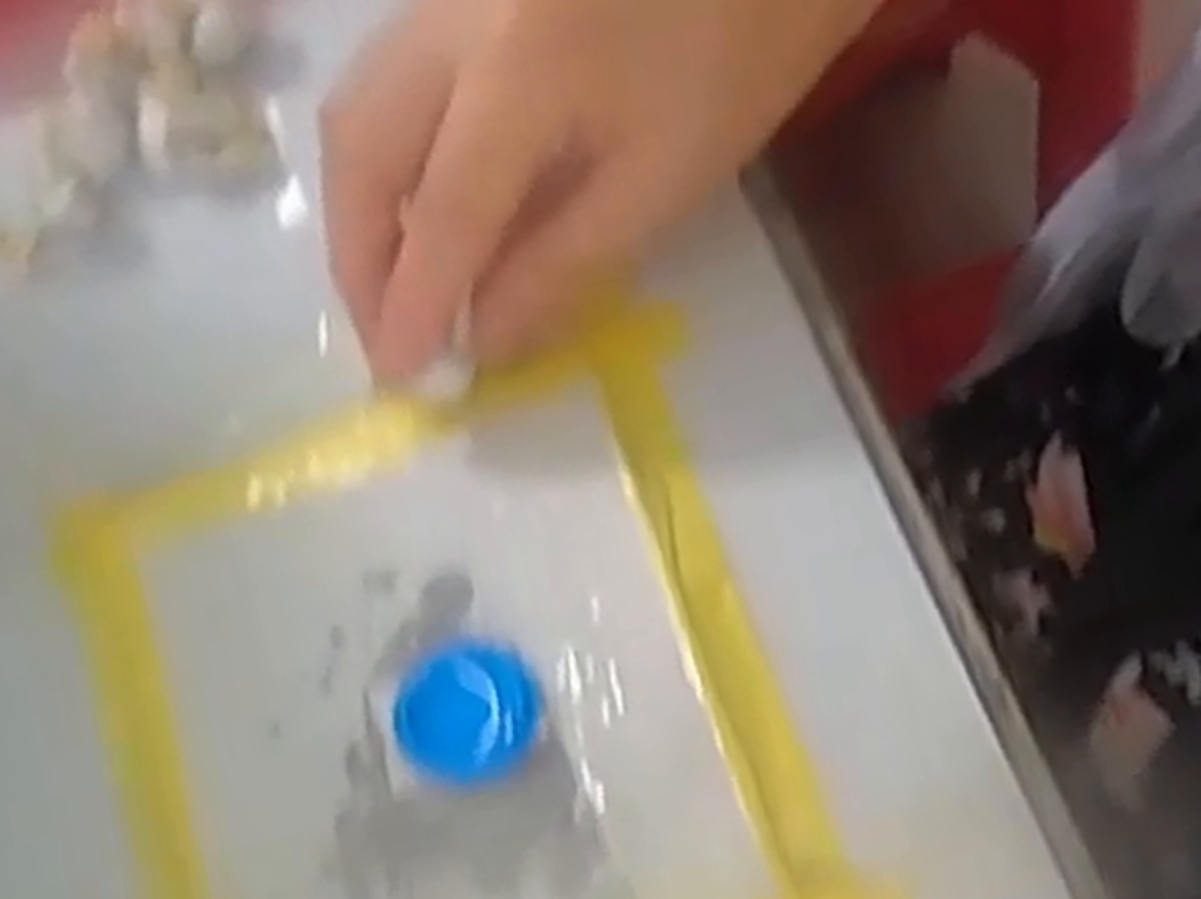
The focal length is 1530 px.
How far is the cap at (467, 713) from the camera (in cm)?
30.7
